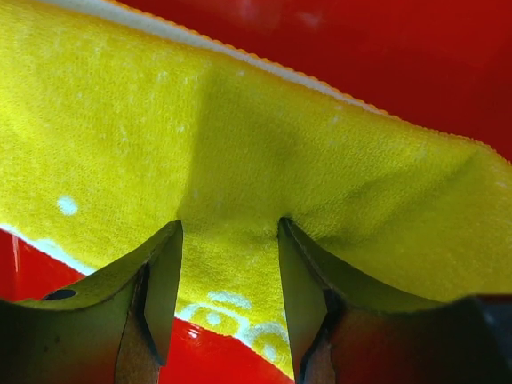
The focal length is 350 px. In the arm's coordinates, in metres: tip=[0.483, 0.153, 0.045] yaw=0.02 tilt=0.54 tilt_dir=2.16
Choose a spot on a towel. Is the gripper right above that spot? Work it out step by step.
Towel: pixel (98, 130)
Where the gripper would land: (228, 229)
Error right in the image ≈ -0.044 m
Error up in the image ≈ 0.045 m
Image right, in the arm's axes = (cos(yaw), sin(yaw)) = (cos(0.02), sin(0.02)) = (1.000, 0.020)
Image up, in the arm's axes = (-sin(yaw), cos(yaw)) = (-0.020, 1.000)
Move = error right × image right + error up × image up = -0.044 × (1.000, 0.020) + 0.045 × (-0.020, 1.000) = (-0.045, 0.044) m
New position = tip + move = (0.483, 0.153) + (-0.045, 0.044) = (0.438, 0.197) m
Length of the move = √((-0.045)² + 0.044²) = 0.063 m
Lined up (within 0.02 m)? 0.063 ≥ 0.02, so no
